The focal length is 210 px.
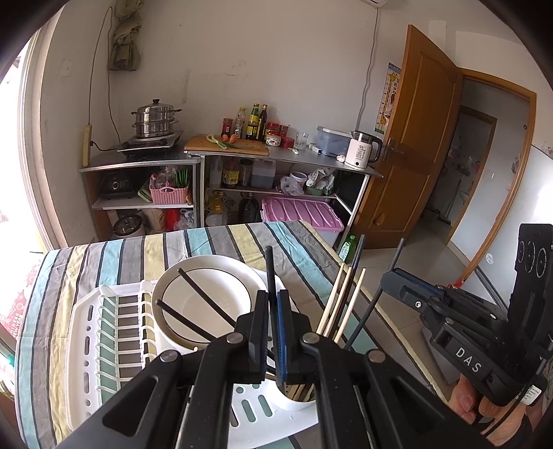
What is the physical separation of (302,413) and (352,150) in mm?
1304

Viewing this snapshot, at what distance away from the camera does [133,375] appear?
199 millimetres

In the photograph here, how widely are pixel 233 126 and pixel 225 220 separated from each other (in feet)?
2.200

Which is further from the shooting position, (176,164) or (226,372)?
(176,164)

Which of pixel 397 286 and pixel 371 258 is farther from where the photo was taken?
pixel 371 258

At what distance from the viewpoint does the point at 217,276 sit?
0.293m

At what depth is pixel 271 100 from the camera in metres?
1.223

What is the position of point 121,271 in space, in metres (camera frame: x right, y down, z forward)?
(-0.302, 0.059, 0.339)

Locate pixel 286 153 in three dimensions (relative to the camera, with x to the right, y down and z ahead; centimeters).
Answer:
(7.0, -51.4, 117.0)

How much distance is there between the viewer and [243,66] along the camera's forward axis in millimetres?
1036

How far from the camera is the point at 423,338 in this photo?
1082 mm

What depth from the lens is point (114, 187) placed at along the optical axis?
0.984m

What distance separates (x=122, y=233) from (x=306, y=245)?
1216 millimetres

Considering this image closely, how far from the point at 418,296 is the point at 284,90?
1.518m

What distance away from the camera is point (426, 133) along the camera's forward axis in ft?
3.821

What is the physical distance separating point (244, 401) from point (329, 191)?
5.140 ft

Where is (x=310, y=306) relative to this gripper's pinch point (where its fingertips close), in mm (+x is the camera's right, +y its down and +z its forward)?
(66, 83, 240)

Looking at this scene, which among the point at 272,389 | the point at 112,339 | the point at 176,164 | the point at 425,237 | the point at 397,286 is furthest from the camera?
the point at 425,237

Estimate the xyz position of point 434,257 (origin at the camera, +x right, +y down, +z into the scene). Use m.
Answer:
(1.865, 0.189, 1.953)

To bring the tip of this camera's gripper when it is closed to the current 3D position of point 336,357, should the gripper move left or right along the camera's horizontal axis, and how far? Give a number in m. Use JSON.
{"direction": "right", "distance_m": 0.023}

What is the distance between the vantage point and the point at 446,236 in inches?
99.21

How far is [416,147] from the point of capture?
123.4 centimetres

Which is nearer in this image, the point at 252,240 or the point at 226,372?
the point at 226,372

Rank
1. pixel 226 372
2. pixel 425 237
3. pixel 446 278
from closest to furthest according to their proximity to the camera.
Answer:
pixel 226 372 < pixel 446 278 < pixel 425 237

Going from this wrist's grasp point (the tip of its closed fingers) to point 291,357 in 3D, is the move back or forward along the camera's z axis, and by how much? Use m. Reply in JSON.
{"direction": "back", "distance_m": 0.059}

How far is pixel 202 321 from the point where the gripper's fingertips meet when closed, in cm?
16.4
